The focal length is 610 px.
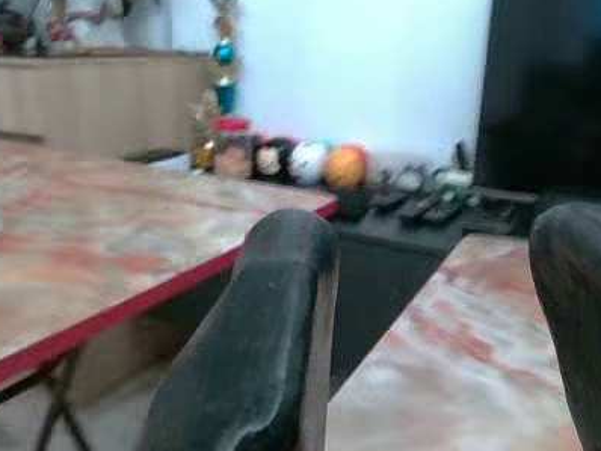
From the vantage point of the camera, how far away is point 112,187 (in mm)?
972

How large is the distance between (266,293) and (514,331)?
50.1 centimetres

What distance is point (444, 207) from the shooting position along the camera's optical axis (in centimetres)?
143.2

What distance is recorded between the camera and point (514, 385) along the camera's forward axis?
0.441 meters

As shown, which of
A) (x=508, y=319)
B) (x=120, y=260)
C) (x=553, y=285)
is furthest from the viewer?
(x=120, y=260)

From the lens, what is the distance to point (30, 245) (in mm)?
722

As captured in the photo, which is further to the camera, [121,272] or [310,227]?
[121,272]

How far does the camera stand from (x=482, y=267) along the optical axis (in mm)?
678

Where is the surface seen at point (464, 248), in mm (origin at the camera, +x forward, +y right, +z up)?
(742, 202, -29)

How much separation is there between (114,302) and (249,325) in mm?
538

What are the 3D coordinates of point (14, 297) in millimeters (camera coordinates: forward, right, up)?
(582, -265, -68)

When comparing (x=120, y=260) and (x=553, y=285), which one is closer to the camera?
(x=553, y=285)

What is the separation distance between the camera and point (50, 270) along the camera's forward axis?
647 mm

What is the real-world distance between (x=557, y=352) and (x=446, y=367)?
39.0 cm

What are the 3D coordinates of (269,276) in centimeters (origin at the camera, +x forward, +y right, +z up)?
(7.4, -0.4, -0.6)

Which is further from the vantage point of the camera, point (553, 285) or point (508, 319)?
point (508, 319)

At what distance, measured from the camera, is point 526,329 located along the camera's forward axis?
529mm

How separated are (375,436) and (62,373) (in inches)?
22.93

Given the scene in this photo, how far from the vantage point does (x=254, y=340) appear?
6.4 cm

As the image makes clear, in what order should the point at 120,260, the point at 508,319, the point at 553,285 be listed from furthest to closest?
the point at 120,260, the point at 508,319, the point at 553,285

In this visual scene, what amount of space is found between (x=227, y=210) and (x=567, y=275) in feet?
2.625

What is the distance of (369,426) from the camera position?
1.301ft

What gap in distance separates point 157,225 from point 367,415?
0.471 m
